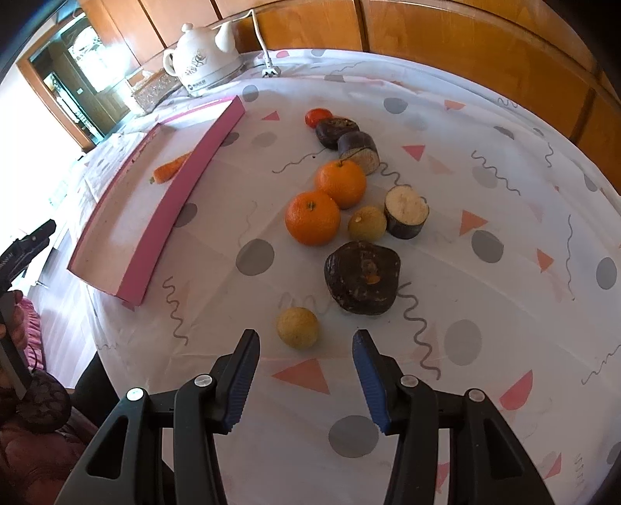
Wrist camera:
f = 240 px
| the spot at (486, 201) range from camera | 16.5 cm |
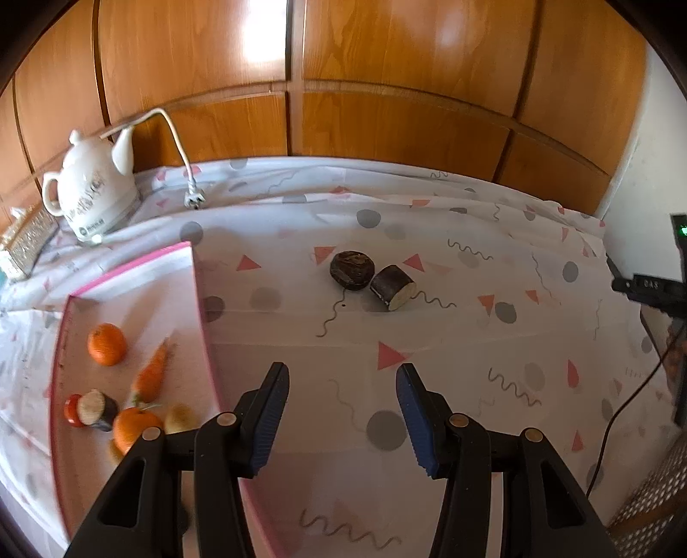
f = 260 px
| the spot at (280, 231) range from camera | 30.2 cm |
